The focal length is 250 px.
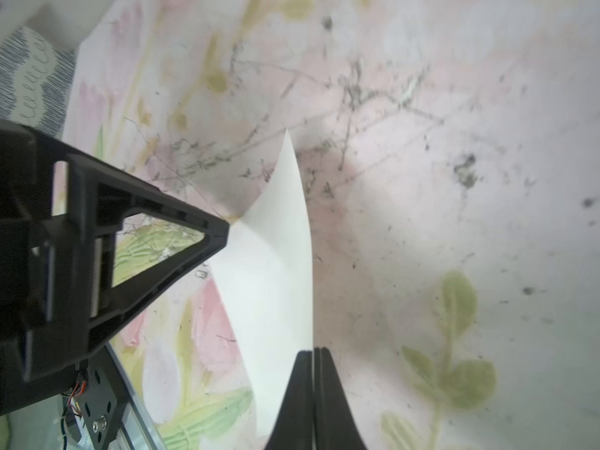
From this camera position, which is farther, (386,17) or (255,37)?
(255,37)

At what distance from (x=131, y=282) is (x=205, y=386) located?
116mm

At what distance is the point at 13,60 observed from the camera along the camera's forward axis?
0.381 meters

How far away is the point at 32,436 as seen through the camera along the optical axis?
1.308 ft

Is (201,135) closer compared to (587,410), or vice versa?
(587,410)

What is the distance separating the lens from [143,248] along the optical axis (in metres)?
0.251

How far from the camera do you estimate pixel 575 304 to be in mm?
85

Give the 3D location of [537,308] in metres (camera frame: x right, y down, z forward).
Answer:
(0.089, 0.029, 0.090)

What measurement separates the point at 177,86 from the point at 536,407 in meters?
0.299

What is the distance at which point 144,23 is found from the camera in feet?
0.888

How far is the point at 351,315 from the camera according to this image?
0.131m

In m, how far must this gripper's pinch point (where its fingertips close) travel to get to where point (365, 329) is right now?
0.041

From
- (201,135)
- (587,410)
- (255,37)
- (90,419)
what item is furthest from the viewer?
(90,419)

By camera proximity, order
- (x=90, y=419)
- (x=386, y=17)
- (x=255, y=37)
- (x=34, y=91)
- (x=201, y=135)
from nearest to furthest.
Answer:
1. (x=386, y=17)
2. (x=255, y=37)
3. (x=201, y=135)
4. (x=90, y=419)
5. (x=34, y=91)

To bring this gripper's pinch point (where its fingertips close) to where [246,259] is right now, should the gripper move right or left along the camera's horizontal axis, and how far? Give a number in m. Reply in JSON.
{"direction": "left", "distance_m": 0.041}

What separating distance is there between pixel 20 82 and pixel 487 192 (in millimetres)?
609

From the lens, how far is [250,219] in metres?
0.173

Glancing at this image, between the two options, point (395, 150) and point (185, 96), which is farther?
point (185, 96)

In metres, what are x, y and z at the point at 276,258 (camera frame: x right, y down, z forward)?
(-0.015, 0.019, 0.160)

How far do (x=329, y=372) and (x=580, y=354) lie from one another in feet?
0.289

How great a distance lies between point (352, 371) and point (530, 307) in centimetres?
8.2

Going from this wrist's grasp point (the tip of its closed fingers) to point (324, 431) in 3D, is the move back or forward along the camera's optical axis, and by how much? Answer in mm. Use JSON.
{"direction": "back", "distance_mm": 35}

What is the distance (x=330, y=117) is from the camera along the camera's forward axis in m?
0.141

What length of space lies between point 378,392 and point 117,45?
1.374ft

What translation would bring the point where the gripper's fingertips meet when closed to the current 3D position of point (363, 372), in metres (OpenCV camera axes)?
(0.027, 0.020, 0.030)

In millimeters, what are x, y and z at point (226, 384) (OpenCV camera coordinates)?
(-51, 104, 180)

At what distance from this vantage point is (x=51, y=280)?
81 mm
